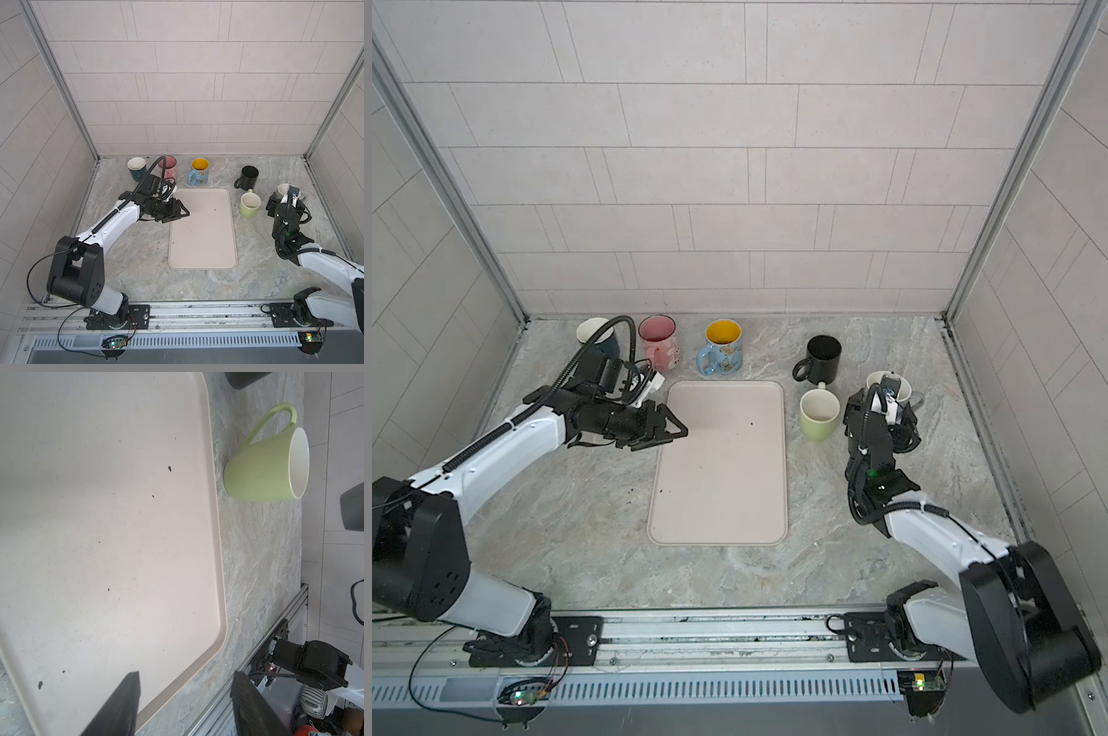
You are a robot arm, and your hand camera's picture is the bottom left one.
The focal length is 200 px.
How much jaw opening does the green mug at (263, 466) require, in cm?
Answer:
Somewhere near 10.2 cm.
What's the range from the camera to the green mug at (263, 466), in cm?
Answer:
About 26.9 cm.
